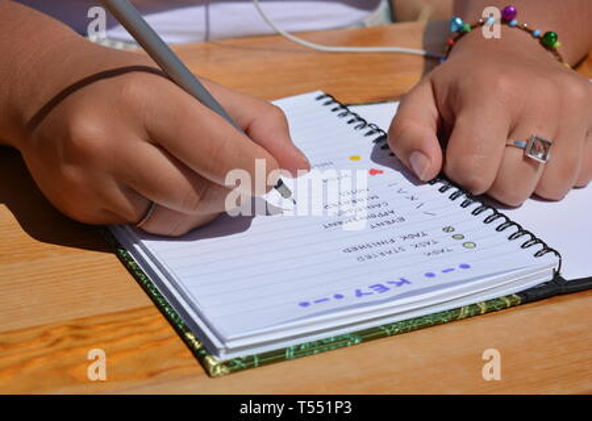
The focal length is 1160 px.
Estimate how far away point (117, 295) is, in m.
0.41
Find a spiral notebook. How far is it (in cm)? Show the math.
Pixel: (334, 254)
Edges: (137, 278), (543, 242)
Apparent span = sqrt((543 - 137)**2 + (278 - 242)**2) = 408 px
Physical span ~ 14.4 cm
Depth = focal length * physical span / apparent span = 1160 * 14.4 / 408 = 40.9 cm
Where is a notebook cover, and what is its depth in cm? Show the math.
Pixel: (305, 346)
Edges: (167, 319), (550, 295)
Apparent span = sqrt((550 - 167)**2 + (319 - 295)**2) = 384 px
Physical span ~ 12.6 cm
Depth = focal length * physical span / apparent span = 1160 * 12.6 / 384 = 38.1 cm
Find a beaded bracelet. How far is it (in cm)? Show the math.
Pixel: (512, 23)
Edges: (450, 24), (558, 38)
Apparent span = sqrt((558 - 450)**2 + (38 - 24)**2) = 109 px
Physical span ~ 5.2 cm
Depth = focal length * physical span / apparent span = 1160 * 5.2 / 109 = 55.3 cm
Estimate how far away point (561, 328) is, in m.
0.40
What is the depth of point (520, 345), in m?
0.39
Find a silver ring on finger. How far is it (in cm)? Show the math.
Pixel: (534, 148)
Edges: (507, 141), (550, 151)
Apparent span = sqrt((550 - 507)**2 + (151 - 141)**2) = 44 px
Physical span ~ 1.8 cm
Depth = focal length * physical span / apparent span = 1160 * 1.8 / 44 = 47.5 cm
